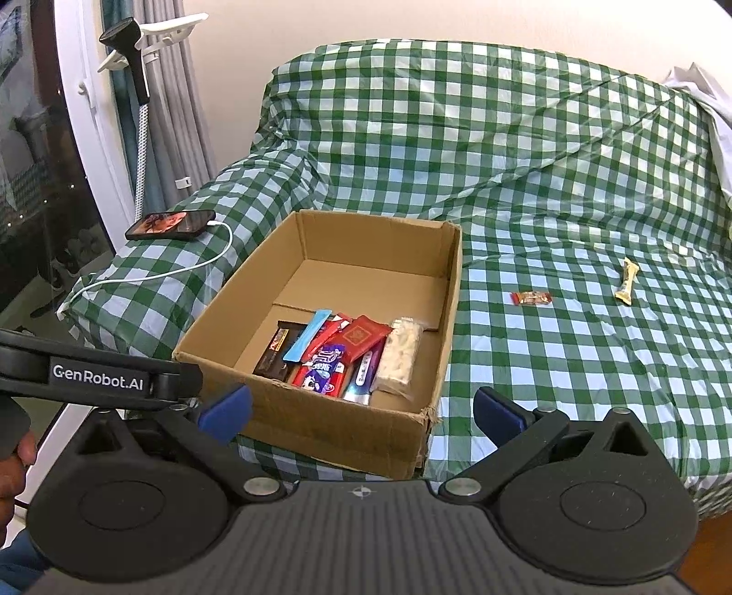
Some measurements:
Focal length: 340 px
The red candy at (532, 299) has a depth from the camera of 21 inches.
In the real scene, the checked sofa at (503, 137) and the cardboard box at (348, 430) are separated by 28 inches, point to point.
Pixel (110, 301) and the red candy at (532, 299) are 26 inches apart.
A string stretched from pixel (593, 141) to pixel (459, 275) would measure 23 inches.
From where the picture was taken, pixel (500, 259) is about 25 inches away.
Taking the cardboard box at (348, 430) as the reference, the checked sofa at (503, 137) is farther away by 14 inches.
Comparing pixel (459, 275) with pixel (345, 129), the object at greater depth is pixel (345, 129).
